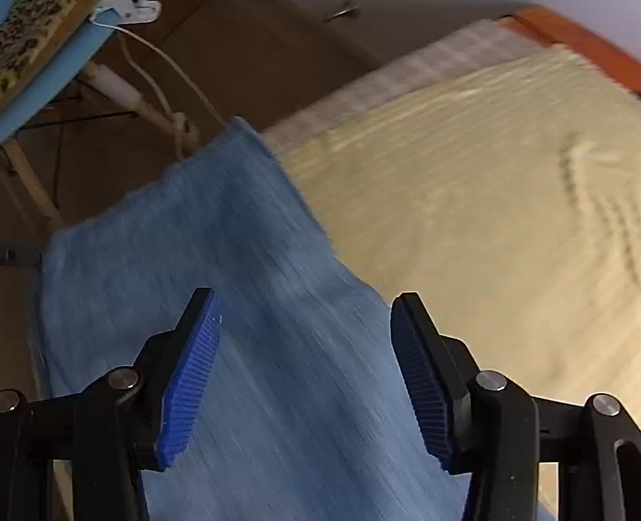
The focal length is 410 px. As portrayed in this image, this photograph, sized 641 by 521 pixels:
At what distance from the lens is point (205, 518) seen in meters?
0.193

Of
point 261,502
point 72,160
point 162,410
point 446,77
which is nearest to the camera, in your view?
point 162,410

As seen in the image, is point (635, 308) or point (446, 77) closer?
point (635, 308)

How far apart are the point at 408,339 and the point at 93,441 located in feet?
0.244

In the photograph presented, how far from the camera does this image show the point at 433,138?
0.296 meters

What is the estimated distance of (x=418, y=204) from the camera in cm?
27.0

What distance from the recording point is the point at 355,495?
0.187 meters

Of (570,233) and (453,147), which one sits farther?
(453,147)

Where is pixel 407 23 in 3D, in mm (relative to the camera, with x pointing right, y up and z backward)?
(177, 458, -691)

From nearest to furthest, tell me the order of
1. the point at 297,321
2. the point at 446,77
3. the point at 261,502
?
the point at 261,502 → the point at 297,321 → the point at 446,77

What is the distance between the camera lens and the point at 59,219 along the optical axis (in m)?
0.634

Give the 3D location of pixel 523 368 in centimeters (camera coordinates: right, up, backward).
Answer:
(11.3, -6.4, -20.4)

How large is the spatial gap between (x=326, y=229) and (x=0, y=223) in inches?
47.06

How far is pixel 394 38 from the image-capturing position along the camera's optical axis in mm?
768

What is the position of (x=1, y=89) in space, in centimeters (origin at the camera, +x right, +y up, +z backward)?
(-40.9, 20.4, -36.9)

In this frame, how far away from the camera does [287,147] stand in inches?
12.62

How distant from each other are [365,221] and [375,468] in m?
0.157

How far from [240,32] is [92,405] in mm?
1316

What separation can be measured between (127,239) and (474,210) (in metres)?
0.257

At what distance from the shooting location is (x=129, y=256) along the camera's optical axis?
28.7 cm

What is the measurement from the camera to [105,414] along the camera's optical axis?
6.6 centimetres

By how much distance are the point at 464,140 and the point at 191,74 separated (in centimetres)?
102.1

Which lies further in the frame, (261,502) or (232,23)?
(232,23)
